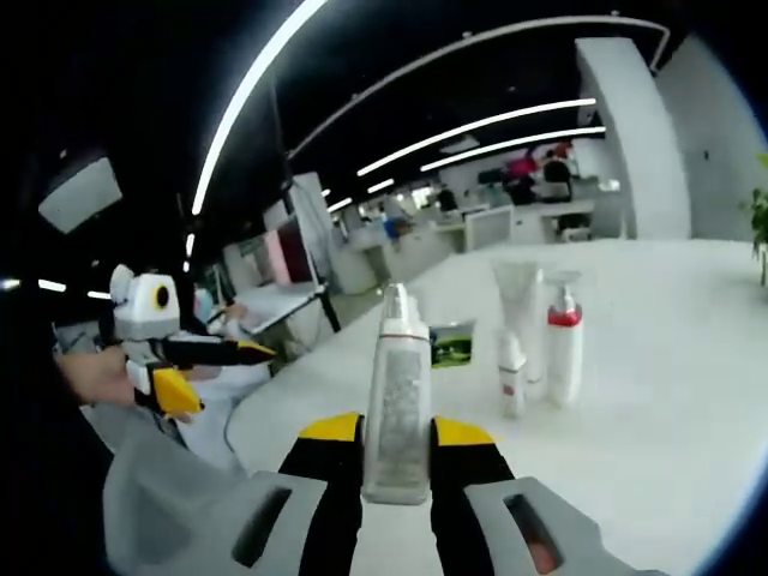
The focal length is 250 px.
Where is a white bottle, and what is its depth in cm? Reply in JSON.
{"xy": [396, 462], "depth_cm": 8.6}
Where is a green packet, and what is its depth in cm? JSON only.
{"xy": [451, 339], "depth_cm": 50.4}
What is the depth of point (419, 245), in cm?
283.9
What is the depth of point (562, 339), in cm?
22.4
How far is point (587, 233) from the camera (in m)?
1.718
